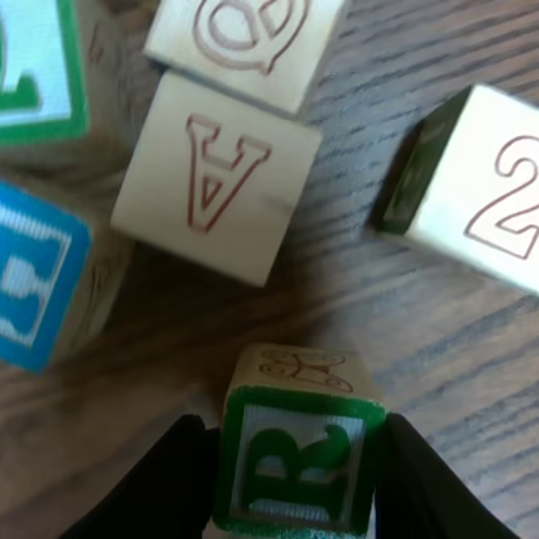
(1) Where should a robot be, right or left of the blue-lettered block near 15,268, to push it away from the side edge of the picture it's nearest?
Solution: left
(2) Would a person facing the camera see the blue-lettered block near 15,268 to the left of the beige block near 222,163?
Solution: no
